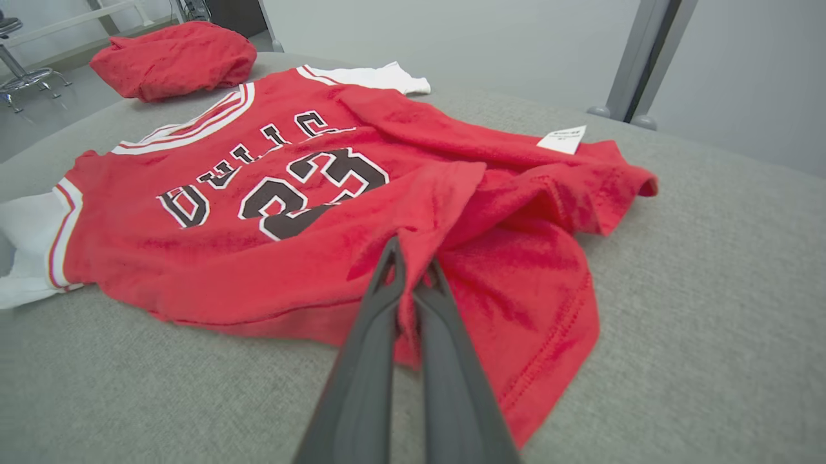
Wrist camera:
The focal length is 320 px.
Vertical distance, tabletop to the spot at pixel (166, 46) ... 0.072m
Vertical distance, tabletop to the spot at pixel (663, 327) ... 0.000m
